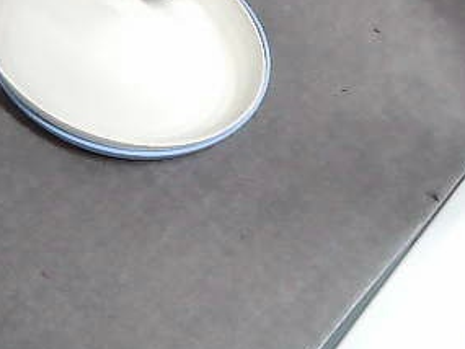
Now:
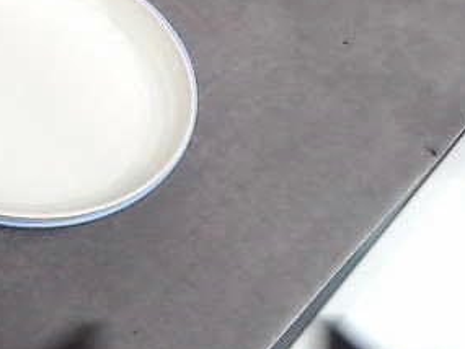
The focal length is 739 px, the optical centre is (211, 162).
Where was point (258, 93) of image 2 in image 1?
[260, 143]
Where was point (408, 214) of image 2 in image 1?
[412, 260]
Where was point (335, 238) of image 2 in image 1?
[340, 287]
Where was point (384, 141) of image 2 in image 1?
[385, 187]
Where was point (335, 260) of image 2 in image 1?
[341, 308]
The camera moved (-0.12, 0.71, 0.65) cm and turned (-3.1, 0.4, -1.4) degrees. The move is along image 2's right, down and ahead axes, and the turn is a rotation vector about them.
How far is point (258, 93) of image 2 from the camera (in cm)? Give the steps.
Match in image 1: (260, 143)
Lens distortion: small
With the camera's turn undone = (260, 143) rotated by (3.1, -0.4, 1.4) degrees = (256, 104)
Parallax in y = 104 - 93 = 11 px
Pixels from centre = 104 - 162 = -58 px
Depth = (focal length * move down - pixels from centre * move ahead) / parallax = (739 * 0.71 - (-58) * 0.65) / 11 = (524.69 - (-37.7)) / 11 = 562.39 / 11 = 51.1 cm
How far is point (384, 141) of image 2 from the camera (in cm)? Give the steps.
Match in image 1: (385, 187)
Lens distortion: small
With the camera's turn undone = (385, 187) rotated by (3.1, -0.4, 1.4) degrees = (379, 151)
Parallax in y = 151 - 141 = 10 px
Pixels from centre = 151 - 162 = -11 px
Depth = (focal length * move down - pixels from centre * move ahead) / parallax = (739 * 0.71 - (-11) * 0.65) / 10 = (524.69 - (-7.15)) / 10 = 531.84 / 10 = 53.2 cm
